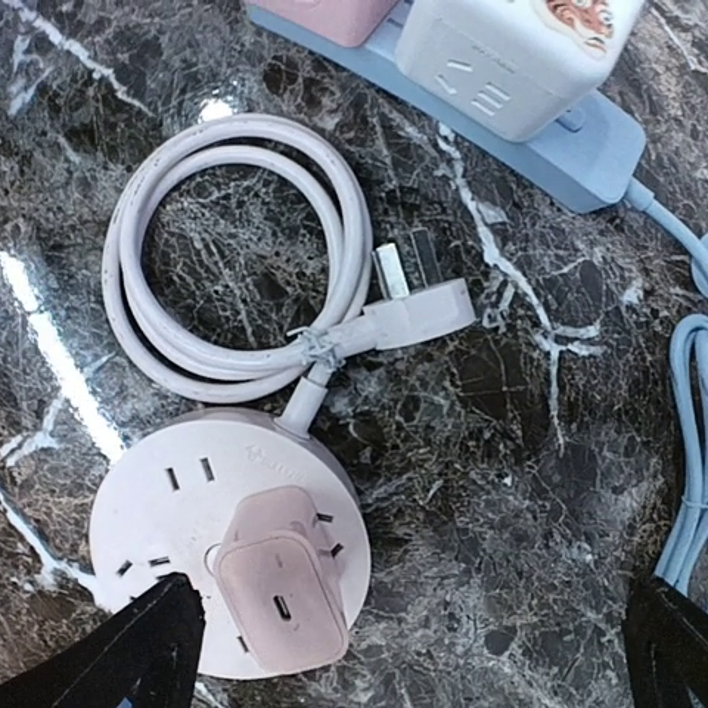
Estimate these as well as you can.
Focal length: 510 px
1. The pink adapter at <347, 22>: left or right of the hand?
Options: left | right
left
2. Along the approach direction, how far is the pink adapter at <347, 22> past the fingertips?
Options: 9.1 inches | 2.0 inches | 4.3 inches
4.3 inches
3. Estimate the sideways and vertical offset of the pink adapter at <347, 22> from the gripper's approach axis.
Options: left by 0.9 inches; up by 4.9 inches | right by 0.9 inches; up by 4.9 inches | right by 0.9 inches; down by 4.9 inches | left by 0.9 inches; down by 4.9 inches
left by 0.9 inches; up by 4.9 inches
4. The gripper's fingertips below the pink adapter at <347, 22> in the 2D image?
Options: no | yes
yes
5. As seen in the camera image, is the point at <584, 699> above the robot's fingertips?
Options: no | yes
no
